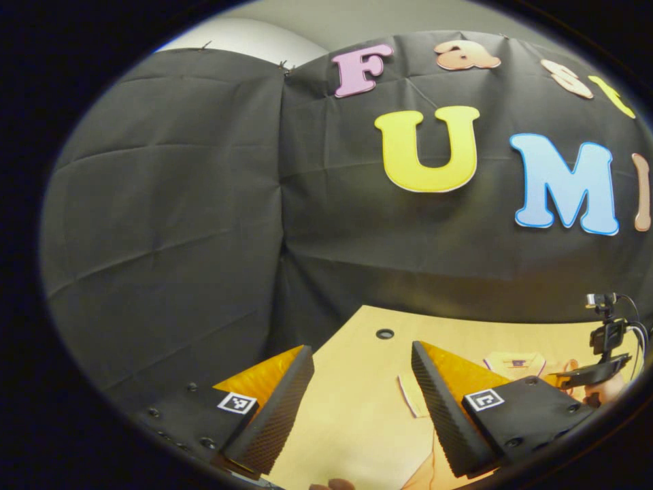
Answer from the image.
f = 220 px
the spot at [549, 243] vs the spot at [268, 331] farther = spot at [268, 331]
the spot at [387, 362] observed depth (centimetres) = 49.8
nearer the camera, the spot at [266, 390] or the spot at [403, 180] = spot at [266, 390]
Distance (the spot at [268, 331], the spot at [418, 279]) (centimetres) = 72.5
